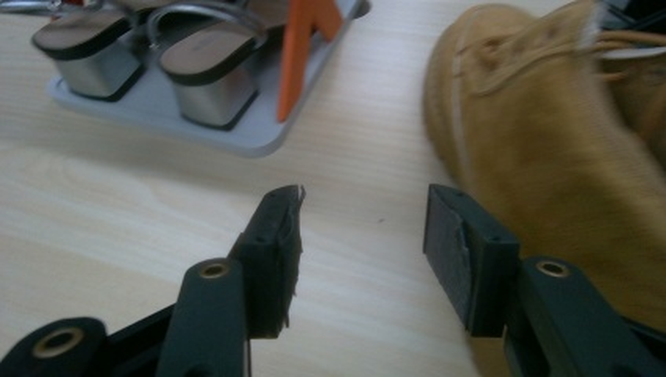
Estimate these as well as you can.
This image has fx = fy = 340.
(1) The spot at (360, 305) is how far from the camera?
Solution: Maybe 0.204 m.
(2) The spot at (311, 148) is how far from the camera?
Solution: Maybe 0.268 m.
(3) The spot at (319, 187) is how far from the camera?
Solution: Maybe 0.248 m.
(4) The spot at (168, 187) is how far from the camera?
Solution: Maybe 0.259 m.
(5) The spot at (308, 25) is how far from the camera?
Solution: Maybe 0.257 m.
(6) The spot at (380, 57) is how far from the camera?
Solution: Maybe 0.316 m.
